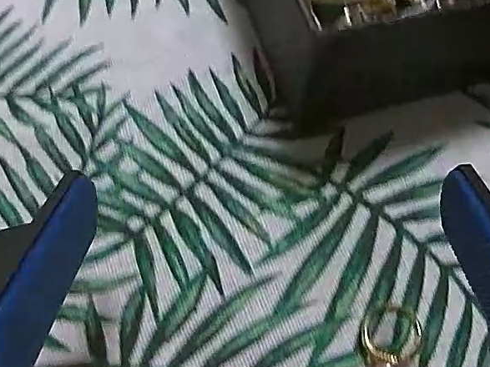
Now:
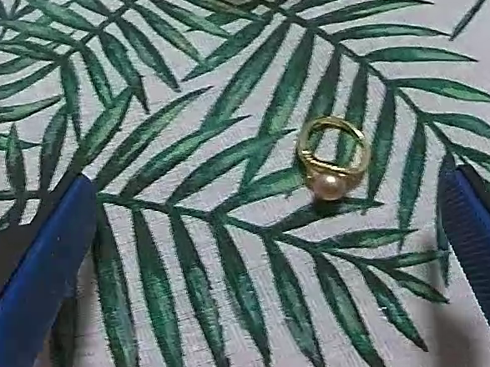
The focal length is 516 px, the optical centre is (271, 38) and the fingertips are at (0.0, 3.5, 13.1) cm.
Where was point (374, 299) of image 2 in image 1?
out of view
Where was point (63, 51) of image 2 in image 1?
[135, 225]
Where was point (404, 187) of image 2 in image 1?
[449, 364]
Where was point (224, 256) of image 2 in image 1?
out of view
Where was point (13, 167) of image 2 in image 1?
[93, 340]
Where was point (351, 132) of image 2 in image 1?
[407, 315]
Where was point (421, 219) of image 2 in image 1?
out of view
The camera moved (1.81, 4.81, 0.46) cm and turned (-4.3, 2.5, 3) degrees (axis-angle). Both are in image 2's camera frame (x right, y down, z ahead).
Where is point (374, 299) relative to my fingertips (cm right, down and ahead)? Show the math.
Match in image 1: out of view, so can't triangulate
Depth ≈ 11.8 cm
Right of the camera ≈ 2.6 cm
Down from the camera ≈ 6.7 cm
Offset = (right, down, depth) - fingertips = (2.6, 6.7, 11.8) - (0.0, 3.5, 13.1) = (2.6, 3.2, -1.3) cm
Would closing now pinch that exact spot? no
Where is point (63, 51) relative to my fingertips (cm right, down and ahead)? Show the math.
Match in image 1: (135, 225)
Lens distortion: too large to triangulate
Depth ≈ 15.6 cm
Right of the camera ≈ -6.7 cm
Down from the camera ≈ 0.4 cm
Offset = (right, down, depth) - fingertips = (-6.7, 0.4, 15.6) - (0.0, 3.5, 13.1) = (-6.7, -3.1, 2.5) cm
Would closing now pinch that exact spot? no
